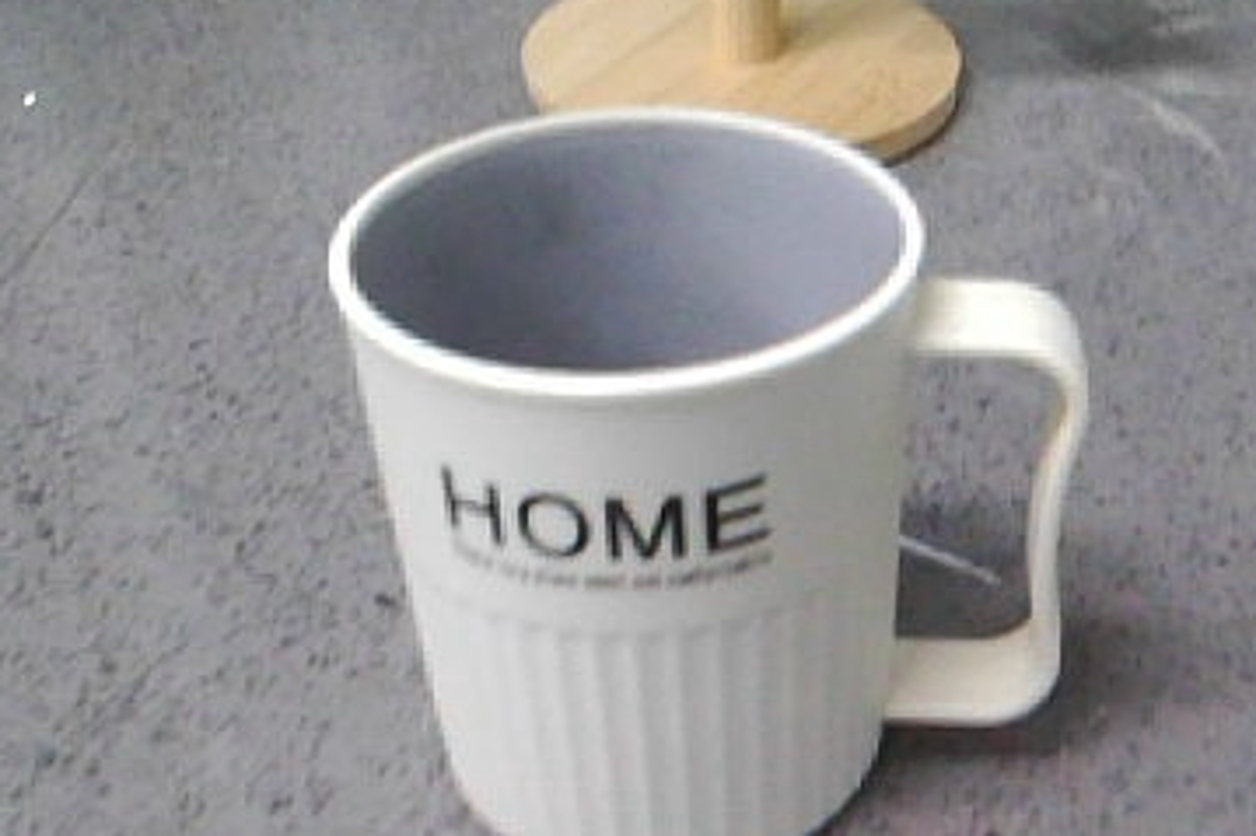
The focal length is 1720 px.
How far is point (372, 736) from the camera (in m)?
0.303
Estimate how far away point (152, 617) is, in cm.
32.7
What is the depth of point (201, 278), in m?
0.428
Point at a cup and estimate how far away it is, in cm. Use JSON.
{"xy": [634, 487], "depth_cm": 22.3}
